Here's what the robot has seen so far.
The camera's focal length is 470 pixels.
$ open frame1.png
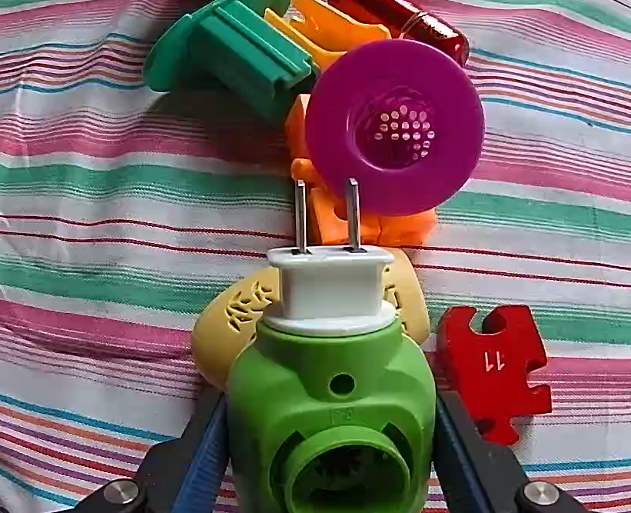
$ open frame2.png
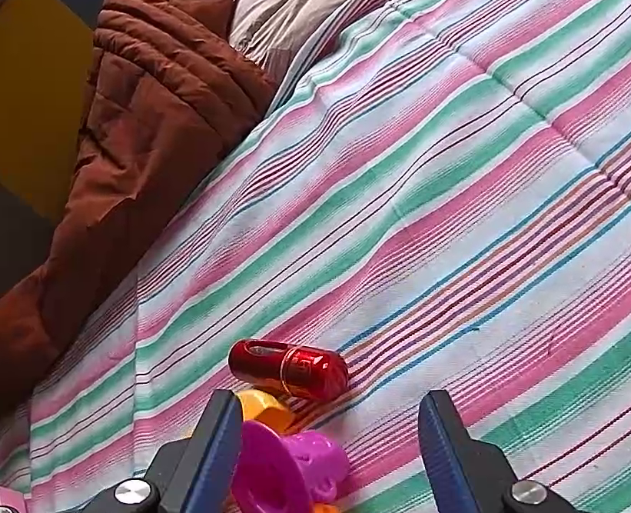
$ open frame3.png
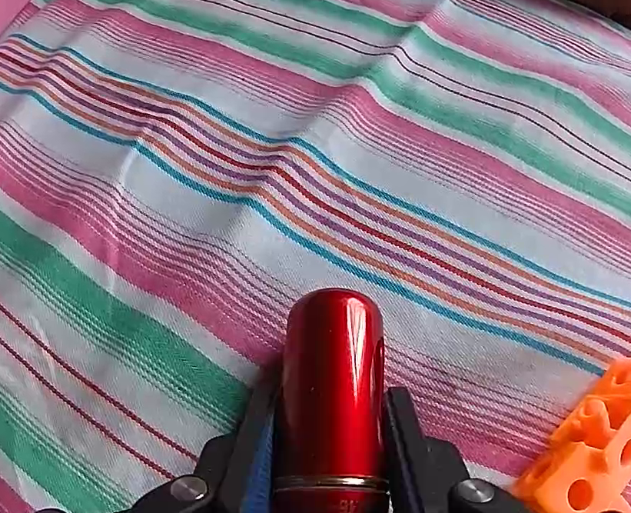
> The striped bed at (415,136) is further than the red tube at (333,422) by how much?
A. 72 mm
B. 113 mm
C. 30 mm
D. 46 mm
A
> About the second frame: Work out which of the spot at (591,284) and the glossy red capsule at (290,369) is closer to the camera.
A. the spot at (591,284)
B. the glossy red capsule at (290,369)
A
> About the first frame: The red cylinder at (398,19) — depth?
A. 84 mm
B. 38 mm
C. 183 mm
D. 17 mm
C
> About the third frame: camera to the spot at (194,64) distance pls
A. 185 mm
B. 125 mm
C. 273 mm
A
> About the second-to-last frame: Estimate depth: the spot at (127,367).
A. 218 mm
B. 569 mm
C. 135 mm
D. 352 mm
D
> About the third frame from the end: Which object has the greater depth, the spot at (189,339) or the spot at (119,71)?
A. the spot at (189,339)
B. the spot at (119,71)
B
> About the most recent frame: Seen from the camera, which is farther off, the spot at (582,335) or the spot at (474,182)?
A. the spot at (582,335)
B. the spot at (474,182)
B
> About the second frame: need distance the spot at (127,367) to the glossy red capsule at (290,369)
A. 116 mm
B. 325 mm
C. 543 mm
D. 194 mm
D
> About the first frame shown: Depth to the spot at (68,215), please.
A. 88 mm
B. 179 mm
B
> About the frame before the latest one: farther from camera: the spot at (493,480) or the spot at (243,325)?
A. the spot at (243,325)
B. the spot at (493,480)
A
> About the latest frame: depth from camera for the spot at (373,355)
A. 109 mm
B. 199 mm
A
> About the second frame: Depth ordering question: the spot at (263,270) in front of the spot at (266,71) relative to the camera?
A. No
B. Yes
B
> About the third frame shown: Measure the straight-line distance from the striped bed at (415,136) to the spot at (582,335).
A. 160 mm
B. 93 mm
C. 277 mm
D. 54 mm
B
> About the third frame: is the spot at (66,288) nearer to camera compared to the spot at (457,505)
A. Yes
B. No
B
